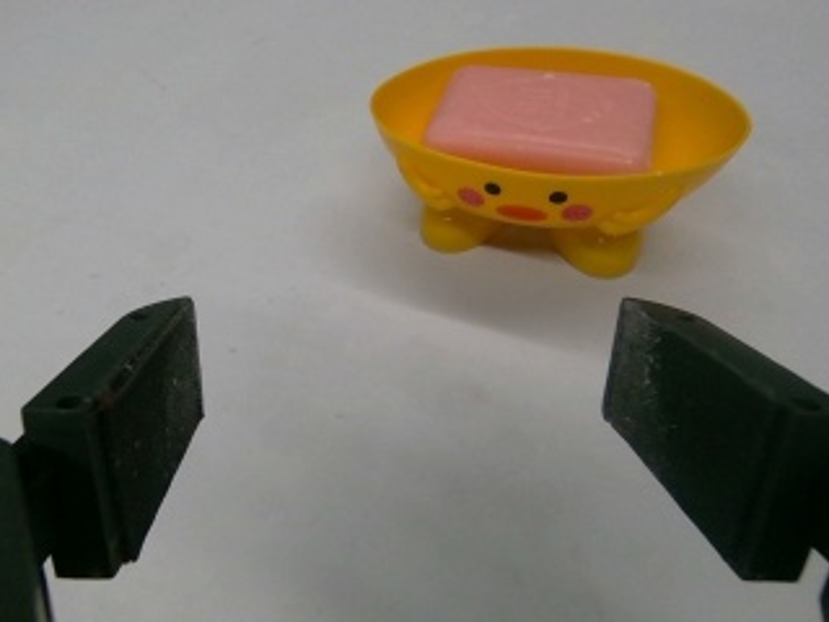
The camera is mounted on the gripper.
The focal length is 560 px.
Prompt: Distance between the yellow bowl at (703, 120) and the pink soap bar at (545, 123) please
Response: Looks like 57 millimeters.

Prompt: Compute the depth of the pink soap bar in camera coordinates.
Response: Maybe 193 millimeters.

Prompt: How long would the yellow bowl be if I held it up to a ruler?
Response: Around 111 millimeters long.

